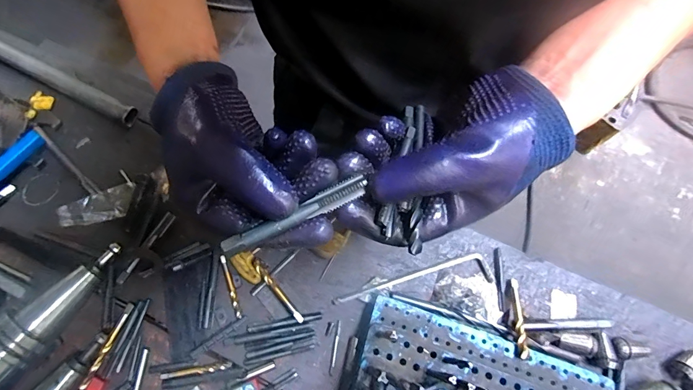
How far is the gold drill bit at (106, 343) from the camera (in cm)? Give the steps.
Edge pixels: (133, 304), (80, 388)
Actual size ≈ 10.1 cm
Size in pixels = sqrt((133 - 80)^2 + (388 - 304)^2) = 99 px
Focal length ≈ 360 px
Distance from the camera = focal length * actual size / size in pixels = 360 * 10.1 / 99 = 36.7 cm
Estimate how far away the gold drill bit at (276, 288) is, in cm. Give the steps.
Edge pixels: (253, 260), (300, 323)
Actual size ≈ 8.4 cm
Size in pixels = sqrt((300 - 253)^2 + (323 - 260)^2) = 79 px
Distance from the camera = focal length * actual size / size in pixels = 360 * 8.4 / 79 = 38.3 cm
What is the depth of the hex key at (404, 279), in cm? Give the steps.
Edge pixels: (333, 300), (494, 278)
Actual size ≈ 17.8 cm
Size in pixels = sqrt((494 - 333)^2 + (300 - 278)^2) = 162 px
Distance from the camera = focal length * actual size / size in pixels = 360 * 17.8 / 162 = 39.6 cm
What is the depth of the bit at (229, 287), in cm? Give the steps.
Edge pixels: (223, 255), (239, 319)
Actual size ≈ 7.2 cm
Size in pixels = sqrt((239 - 223)^2 + (319 - 255)^2) = 66 px
Distance from the camera = focal length * actual size / size in pixels = 360 * 7.2 / 66 = 39.3 cm
